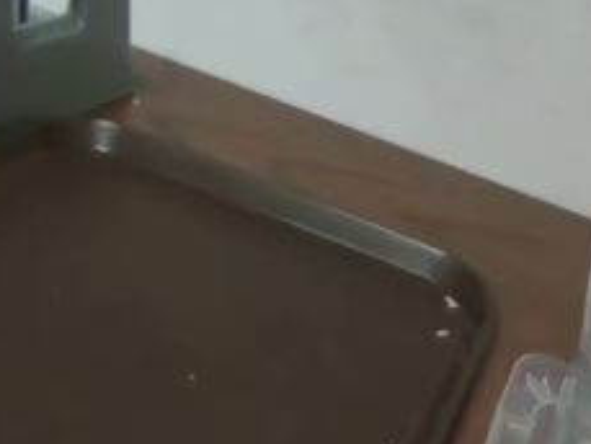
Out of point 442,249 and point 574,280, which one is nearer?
point 442,249

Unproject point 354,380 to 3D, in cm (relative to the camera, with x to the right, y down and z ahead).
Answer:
(2.8, 7.3, 38.5)

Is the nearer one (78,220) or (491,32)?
(78,220)

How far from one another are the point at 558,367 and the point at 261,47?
358 millimetres

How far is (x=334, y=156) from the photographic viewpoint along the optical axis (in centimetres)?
59.8

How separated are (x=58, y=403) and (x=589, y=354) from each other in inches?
8.10

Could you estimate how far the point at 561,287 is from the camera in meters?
0.501

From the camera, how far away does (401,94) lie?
62.4cm

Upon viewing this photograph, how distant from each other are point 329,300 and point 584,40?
10.62 inches

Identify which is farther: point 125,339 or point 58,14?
point 58,14

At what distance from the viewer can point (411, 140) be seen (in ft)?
2.080

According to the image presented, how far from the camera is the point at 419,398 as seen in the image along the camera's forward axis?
0.382 metres

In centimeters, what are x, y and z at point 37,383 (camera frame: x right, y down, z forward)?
(-10.2, 6.5, 35.1)

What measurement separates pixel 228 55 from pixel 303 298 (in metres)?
0.300

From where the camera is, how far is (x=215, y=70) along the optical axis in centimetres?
68.5

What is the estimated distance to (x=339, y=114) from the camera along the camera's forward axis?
0.653m

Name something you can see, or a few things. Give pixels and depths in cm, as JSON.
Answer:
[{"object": "brown tray", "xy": [63, 360], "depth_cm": 36.3}]

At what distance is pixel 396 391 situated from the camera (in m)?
0.383
